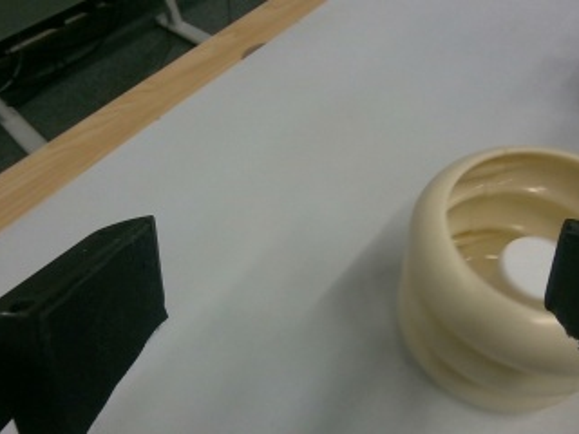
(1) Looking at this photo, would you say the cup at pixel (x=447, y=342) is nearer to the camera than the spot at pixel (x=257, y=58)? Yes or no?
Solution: yes
